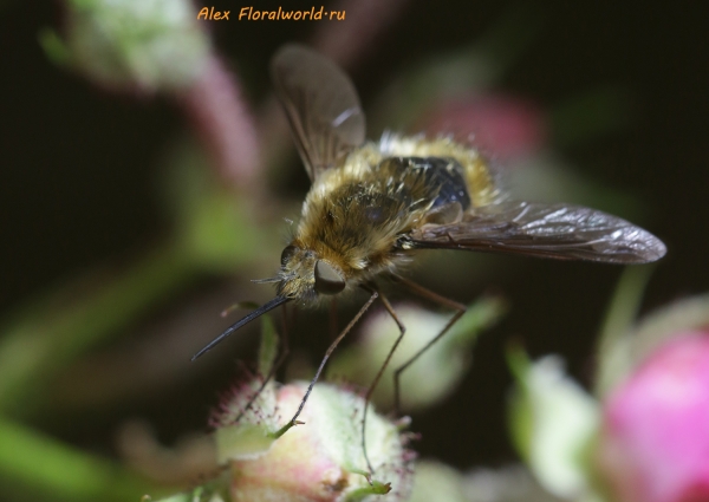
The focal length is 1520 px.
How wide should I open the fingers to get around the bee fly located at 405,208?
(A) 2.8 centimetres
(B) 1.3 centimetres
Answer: B
